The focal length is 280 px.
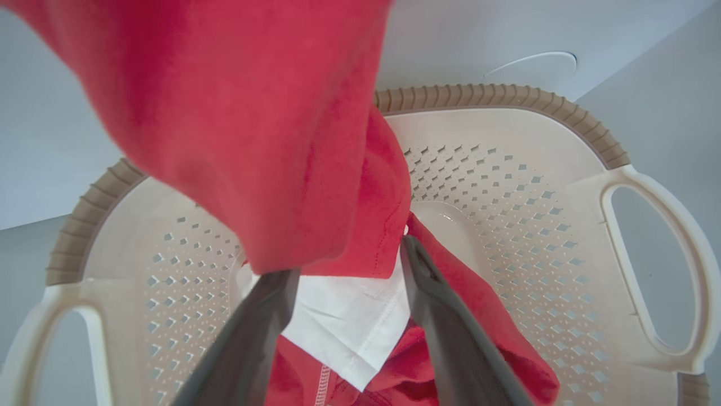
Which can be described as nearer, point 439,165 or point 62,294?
point 62,294

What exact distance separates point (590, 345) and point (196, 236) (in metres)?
0.266

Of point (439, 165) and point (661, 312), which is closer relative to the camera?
point (439, 165)

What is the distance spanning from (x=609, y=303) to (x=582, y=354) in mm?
40

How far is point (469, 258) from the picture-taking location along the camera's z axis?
0.259 metres

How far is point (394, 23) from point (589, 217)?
0.522 ft

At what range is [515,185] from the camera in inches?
7.67

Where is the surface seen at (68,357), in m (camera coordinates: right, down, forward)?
(-0.266, 0.145, 0.232)

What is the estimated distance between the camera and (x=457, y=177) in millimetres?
215

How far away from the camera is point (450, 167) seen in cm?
20.1

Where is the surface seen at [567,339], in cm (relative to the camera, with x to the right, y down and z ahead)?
(14.0, 9.6, 18.2)

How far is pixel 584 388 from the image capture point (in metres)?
0.168

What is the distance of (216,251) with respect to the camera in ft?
0.654

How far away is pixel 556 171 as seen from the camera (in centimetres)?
16.7

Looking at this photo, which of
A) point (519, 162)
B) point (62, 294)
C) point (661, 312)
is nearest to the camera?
point (62, 294)

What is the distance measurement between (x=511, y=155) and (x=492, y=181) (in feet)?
0.102

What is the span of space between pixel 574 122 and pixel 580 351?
0.147 metres

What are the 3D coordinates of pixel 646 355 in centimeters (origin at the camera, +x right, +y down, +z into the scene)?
(16.0, 8.8, 14.5)

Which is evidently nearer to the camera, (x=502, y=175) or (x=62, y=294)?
(x=62, y=294)

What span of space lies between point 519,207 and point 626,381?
0.387ft

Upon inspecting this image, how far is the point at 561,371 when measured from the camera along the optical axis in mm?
182

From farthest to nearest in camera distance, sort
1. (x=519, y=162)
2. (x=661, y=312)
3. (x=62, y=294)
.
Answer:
(x=661, y=312), (x=519, y=162), (x=62, y=294)

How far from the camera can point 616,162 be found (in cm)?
14.2
